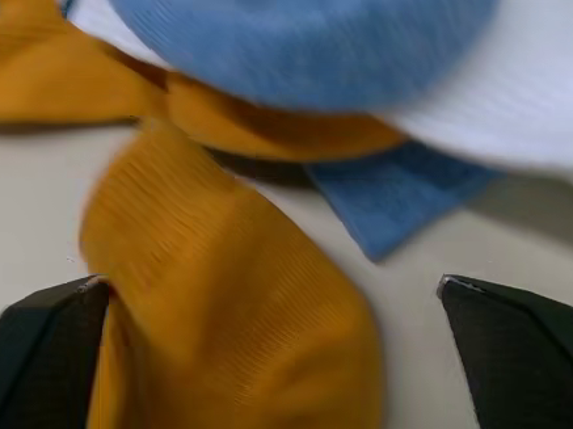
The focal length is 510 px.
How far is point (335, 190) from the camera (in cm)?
12.8
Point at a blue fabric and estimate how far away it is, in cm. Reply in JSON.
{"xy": [323, 19], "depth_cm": 9.8}
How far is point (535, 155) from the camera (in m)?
0.11
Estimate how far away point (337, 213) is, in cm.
12.8
